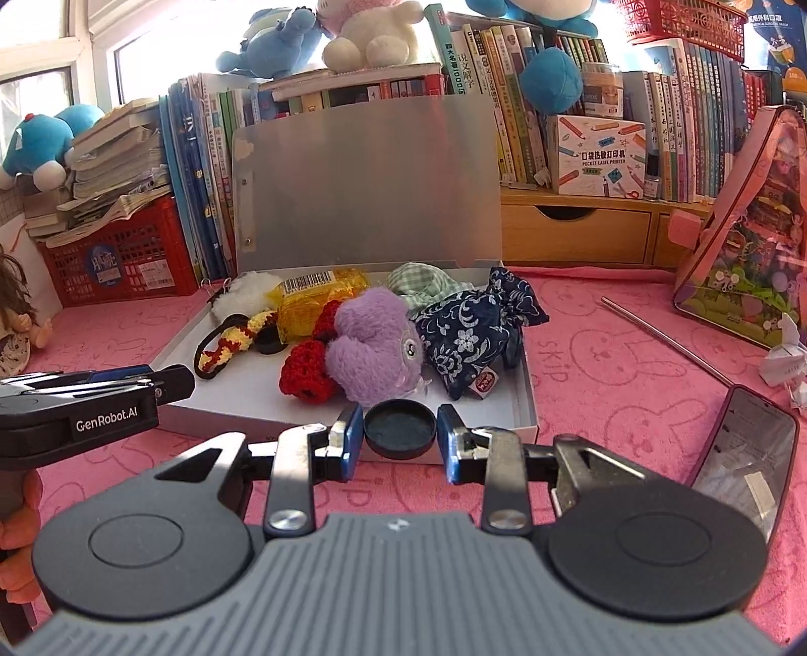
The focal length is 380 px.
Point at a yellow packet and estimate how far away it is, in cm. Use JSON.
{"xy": [301, 297], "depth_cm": 31.8}
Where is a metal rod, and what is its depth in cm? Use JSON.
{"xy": [609, 304], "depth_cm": 34.0}
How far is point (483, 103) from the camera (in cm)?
34.7
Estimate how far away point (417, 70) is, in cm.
35.2
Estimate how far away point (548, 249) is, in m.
0.417
